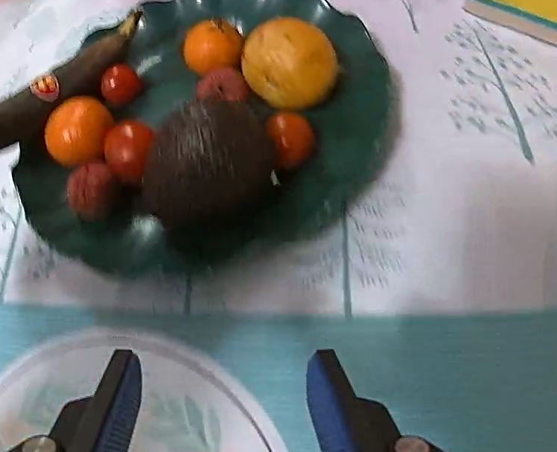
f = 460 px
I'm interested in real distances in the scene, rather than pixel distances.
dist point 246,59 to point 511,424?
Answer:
0.234 m
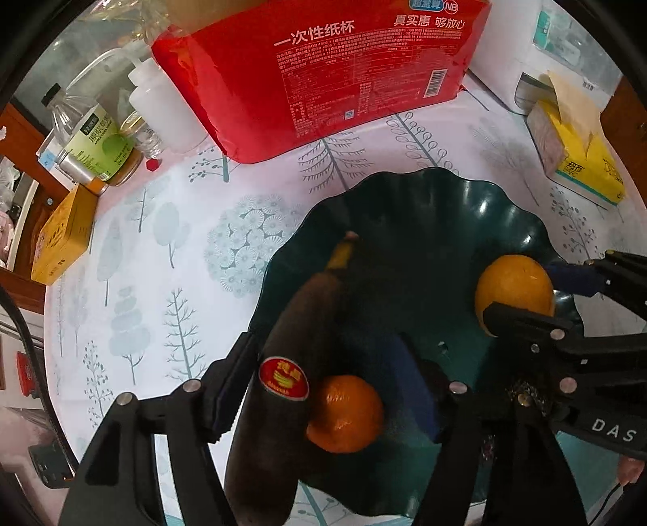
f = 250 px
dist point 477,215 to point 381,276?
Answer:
0.087 m
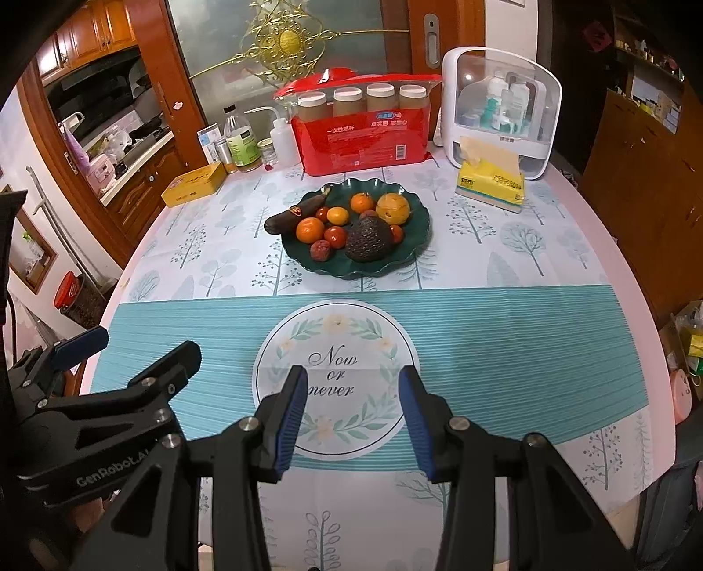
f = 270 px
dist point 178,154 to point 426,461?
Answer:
2.150 m
